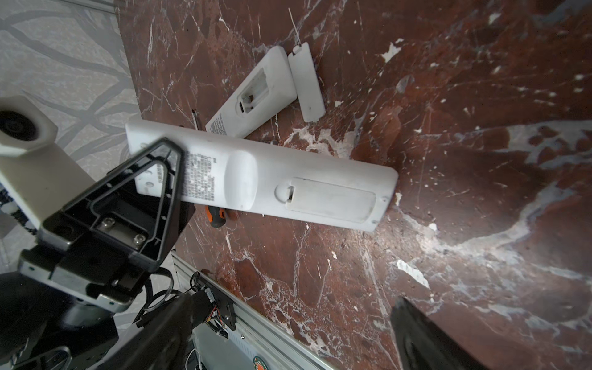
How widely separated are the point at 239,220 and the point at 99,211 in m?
0.224

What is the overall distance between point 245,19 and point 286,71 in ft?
0.323

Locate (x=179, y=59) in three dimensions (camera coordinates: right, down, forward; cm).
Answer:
(-19.4, -21.2, 37.2)

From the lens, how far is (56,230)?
0.408ft

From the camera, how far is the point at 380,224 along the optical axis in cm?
17.9

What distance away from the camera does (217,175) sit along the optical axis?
13.7cm

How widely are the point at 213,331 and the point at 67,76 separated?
75.0 cm

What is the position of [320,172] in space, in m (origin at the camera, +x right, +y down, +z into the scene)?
(0.021, -0.009, 0.134)

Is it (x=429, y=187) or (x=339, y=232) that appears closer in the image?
(x=429, y=187)

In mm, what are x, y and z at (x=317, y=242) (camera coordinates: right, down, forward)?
(33, 59, 236)

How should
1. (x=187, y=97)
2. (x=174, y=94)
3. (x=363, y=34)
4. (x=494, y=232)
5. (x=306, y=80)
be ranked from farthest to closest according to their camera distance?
(x=174, y=94) → (x=187, y=97) → (x=306, y=80) → (x=363, y=34) → (x=494, y=232)

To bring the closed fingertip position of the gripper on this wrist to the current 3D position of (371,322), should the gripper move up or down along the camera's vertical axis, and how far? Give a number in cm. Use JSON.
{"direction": "down", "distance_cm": 7.6}

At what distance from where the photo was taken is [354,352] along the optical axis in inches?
9.18

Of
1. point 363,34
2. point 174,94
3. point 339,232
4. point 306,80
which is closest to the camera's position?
point 363,34

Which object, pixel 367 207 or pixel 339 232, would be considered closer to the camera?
pixel 367 207

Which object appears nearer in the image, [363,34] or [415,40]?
[415,40]

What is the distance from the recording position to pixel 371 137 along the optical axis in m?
0.169

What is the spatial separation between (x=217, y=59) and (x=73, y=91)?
569 millimetres

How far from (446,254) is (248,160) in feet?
0.502

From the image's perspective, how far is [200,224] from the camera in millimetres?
478

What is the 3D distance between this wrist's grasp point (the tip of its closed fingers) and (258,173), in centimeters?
7.3

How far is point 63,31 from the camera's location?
0.557 metres

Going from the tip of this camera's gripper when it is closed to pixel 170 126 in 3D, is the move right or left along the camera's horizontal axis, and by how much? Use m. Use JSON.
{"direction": "left", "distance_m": 0.074}

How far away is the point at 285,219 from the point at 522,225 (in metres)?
0.201

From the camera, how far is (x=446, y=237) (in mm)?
148

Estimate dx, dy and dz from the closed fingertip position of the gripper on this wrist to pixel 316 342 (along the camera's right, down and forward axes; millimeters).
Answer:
(38, 143, 183)

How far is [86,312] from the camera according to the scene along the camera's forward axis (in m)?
0.176
